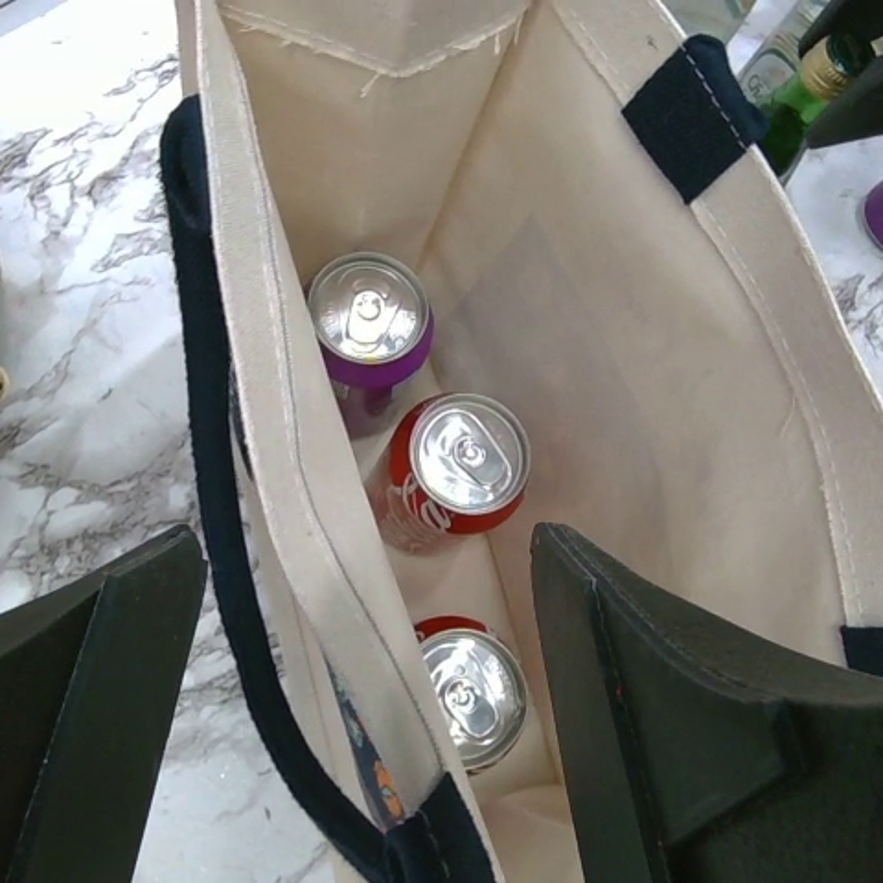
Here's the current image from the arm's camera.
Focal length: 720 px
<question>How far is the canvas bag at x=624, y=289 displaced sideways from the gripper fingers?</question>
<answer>Right: 9.3 cm.</answer>
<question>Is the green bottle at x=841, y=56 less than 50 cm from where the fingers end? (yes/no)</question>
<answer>Yes.</answer>
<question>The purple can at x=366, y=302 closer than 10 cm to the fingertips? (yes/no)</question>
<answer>No.</answer>
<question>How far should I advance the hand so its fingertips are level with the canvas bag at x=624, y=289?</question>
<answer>Roughly 13.9 cm.</answer>
